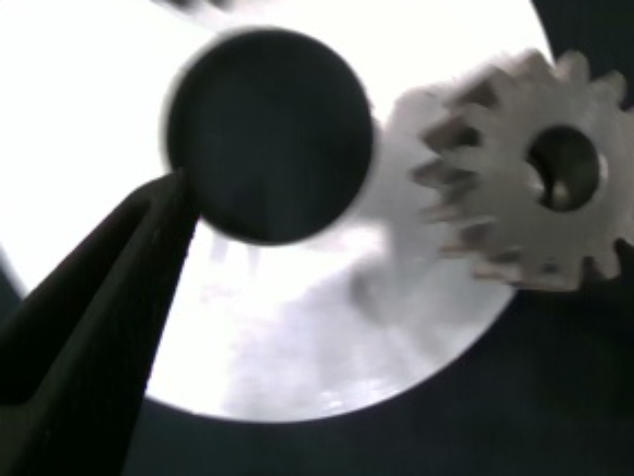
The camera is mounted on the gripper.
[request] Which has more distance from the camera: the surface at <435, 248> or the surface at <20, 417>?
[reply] surface at <435, 248>
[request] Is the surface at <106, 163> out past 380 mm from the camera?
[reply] No
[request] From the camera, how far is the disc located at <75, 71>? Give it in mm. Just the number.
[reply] 170
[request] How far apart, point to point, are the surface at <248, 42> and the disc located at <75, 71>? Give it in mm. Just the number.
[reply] 39
